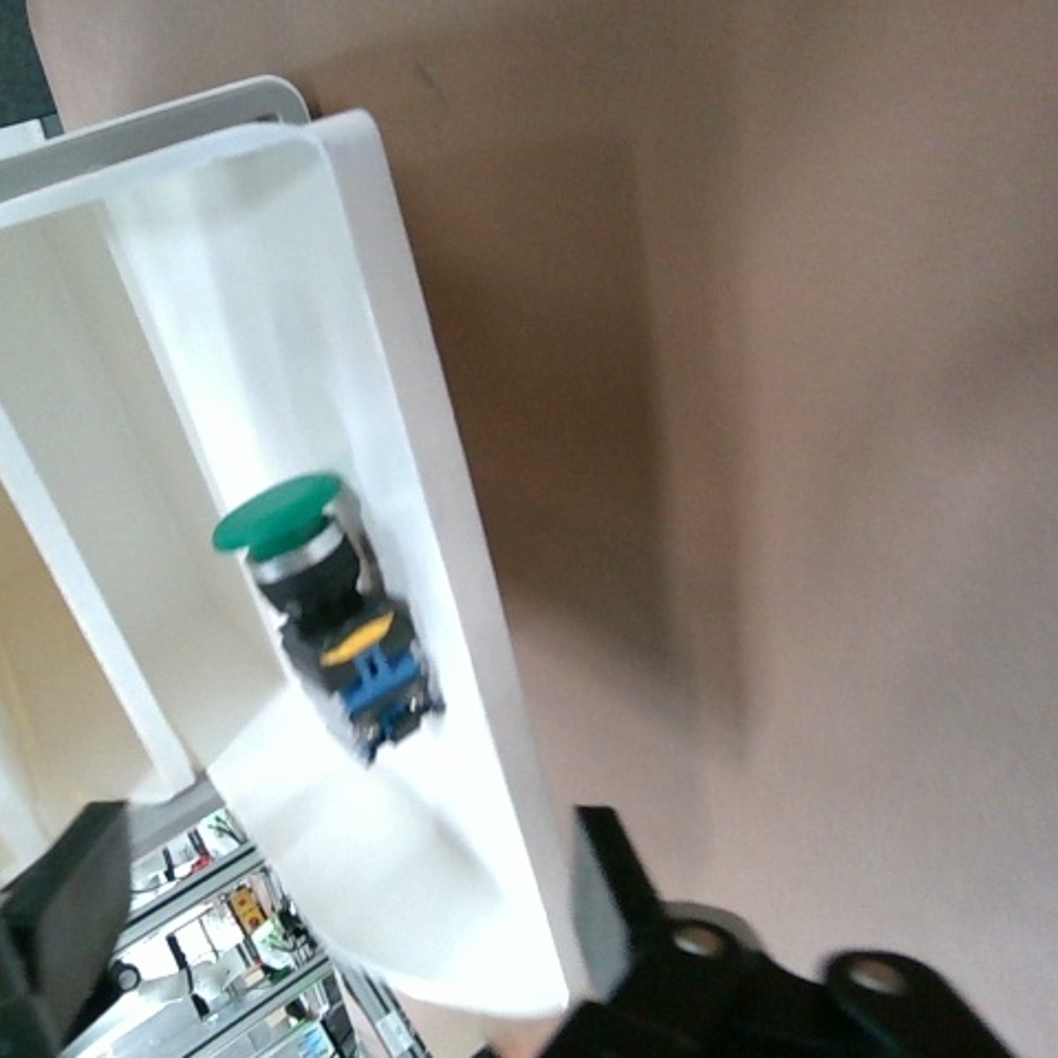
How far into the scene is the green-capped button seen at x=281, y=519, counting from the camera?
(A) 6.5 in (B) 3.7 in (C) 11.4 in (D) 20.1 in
C
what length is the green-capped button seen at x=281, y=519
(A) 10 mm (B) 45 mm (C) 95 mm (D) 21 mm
B
